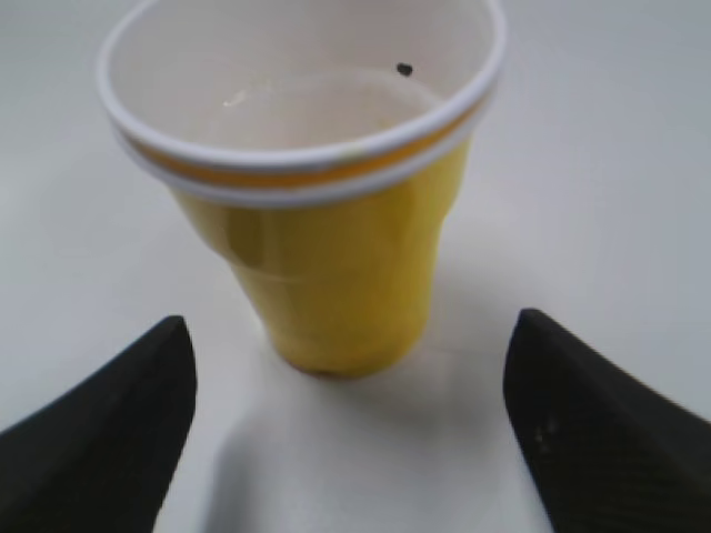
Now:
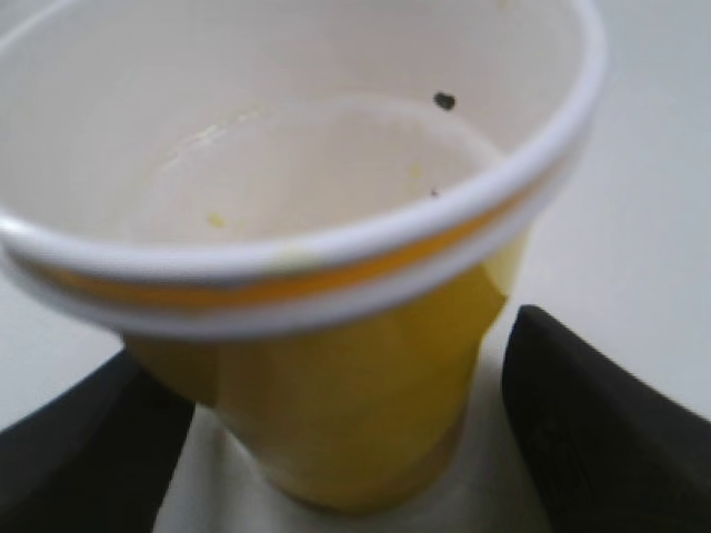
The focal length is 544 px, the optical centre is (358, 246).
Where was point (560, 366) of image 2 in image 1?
on the gripper
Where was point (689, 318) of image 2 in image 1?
[609, 234]
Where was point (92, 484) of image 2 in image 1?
on the gripper
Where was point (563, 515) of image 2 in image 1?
on the gripper
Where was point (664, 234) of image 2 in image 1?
[594, 176]
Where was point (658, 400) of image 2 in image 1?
on the gripper
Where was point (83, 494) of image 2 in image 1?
on the gripper
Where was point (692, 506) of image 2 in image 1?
on the gripper
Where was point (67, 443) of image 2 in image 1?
on the gripper
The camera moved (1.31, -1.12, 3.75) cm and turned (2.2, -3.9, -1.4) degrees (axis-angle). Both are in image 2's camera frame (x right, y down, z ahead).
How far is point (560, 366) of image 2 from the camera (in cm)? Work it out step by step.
Same point in image 1: it moves with the camera, so can't triangulate
Estimated depth ~ 9.8 cm
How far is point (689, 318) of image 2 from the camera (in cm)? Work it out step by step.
Same point in image 1: (609, 234)
Lens distortion: small
With the camera's turn undone = (609, 234) rotated by (-2.2, 3.9, 1.4) degrees = (655, 262)
Parallax in y = 262 - 318 = -56 px
Pixels from centre = 262 - 246 = 16 px
Depth = (focal length * move down - pixels from centre * move ahead) / parallax = (544 * (-1.12) - 16 * 3.75) / (-56) = (-609.28 - 60) / (-56) = -669.28 / (-56) = 12.0 cm
